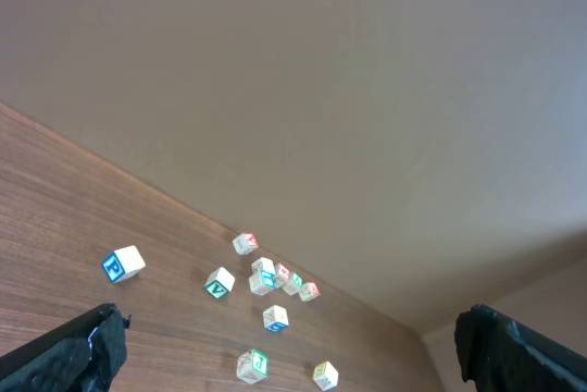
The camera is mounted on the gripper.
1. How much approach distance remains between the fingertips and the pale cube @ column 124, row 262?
Approx. 0.258 m.
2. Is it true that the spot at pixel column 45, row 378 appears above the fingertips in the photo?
No.
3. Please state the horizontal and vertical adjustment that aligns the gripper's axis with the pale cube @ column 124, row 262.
The gripper should go 0.199 m left and 0.173 m down.
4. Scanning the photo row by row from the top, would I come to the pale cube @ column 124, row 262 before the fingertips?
Yes.
